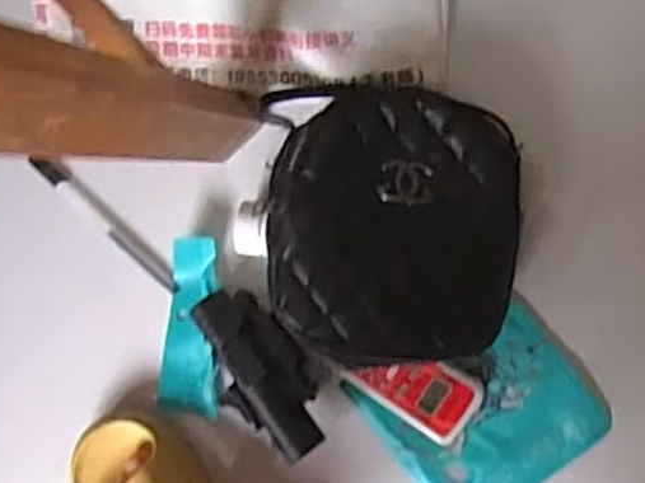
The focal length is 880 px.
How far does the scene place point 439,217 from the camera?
60.4cm

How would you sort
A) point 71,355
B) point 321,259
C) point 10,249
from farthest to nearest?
point 71,355 > point 10,249 > point 321,259

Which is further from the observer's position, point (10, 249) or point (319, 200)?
point (10, 249)

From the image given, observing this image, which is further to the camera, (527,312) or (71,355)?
(71,355)

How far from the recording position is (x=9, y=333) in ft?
5.70

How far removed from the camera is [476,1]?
635mm

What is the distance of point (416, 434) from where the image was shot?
2.141ft

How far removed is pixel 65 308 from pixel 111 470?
124.3cm

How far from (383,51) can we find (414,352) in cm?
21.6

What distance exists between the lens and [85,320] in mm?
1909

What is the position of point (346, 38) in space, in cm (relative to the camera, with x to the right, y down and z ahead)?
(1.7, -14.5, 62.8)

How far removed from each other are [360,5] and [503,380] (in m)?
0.29

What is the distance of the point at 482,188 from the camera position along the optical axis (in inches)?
23.82

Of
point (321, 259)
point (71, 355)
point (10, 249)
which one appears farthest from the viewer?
point (71, 355)

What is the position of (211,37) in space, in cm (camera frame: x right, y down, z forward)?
(-8.2, -15.1, 65.2)

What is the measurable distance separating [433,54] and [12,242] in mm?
1272

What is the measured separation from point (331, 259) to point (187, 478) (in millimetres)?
217

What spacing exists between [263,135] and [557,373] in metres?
0.28

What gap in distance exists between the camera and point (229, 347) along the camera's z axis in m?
0.65

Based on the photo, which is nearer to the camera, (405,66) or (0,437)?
(405,66)

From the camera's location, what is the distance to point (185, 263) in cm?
68.1

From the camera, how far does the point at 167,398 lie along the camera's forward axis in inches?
27.15

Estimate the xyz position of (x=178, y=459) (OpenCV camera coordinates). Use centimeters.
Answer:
(-11.0, 16.8, 67.8)
